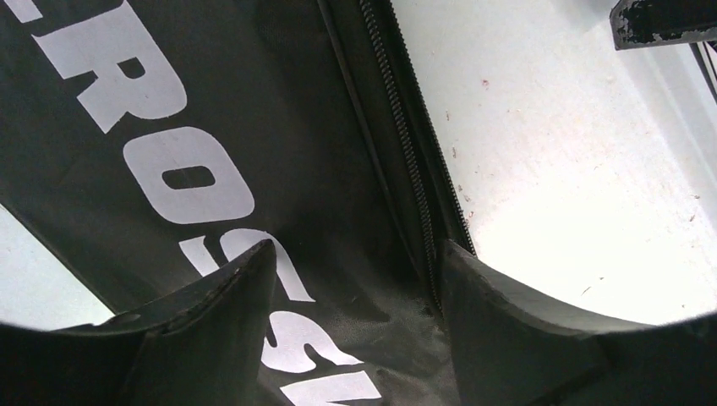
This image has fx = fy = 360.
Of point (457, 307) and point (363, 230), the one nearer the lens is point (457, 307).
Measured point to point, point (457, 307) and point (363, 230) are 4.7 centimeters apart.
The image puts point (577, 58) at a depth of 13.3 centimeters.
The distance from the camera to point (123, 157) comes out to 15.3 centimeters.
The camera sees point (561, 293) at a depth of 16.1 centimeters.
